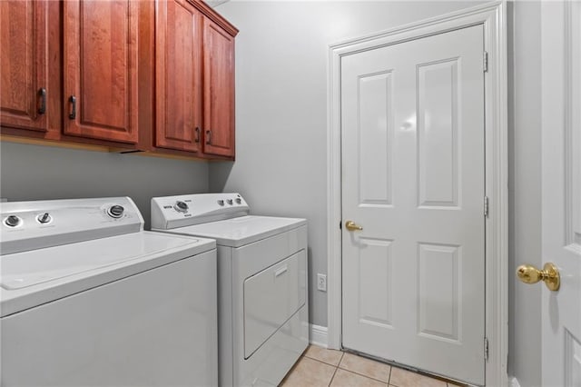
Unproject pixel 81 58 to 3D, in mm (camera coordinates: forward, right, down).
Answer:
(1251, -950, -612)

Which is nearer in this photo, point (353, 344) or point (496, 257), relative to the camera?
point (496, 257)

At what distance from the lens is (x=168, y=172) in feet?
6.79

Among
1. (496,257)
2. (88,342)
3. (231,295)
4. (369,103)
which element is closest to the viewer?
(88,342)

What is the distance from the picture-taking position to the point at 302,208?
2020 mm

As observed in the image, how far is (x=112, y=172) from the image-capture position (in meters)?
1.70

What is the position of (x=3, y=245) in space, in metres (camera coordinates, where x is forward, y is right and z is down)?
(1.00, -1.04, 0.19)

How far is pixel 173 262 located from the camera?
3.38ft

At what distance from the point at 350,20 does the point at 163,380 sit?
219 cm

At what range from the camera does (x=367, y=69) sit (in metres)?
1.79

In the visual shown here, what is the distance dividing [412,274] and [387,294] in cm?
21

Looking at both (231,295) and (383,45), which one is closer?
(231,295)

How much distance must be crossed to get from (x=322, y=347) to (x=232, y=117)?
185 centimetres

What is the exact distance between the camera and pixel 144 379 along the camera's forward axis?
92 cm

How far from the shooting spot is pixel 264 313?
1.43 meters

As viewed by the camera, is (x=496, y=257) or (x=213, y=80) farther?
(x=213, y=80)

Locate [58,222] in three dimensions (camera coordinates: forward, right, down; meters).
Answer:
(1.20, -1.01, 0.12)

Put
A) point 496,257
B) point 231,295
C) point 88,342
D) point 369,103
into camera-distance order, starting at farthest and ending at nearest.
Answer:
1. point 369,103
2. point 496,257
3. point 231,295
4. point 88,342

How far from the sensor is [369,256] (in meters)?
1.81

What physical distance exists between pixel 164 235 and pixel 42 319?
2.30ft

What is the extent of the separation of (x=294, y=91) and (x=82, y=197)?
1.51 meters

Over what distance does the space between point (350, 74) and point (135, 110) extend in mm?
1331

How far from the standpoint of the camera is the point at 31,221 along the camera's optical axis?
113 centimetres
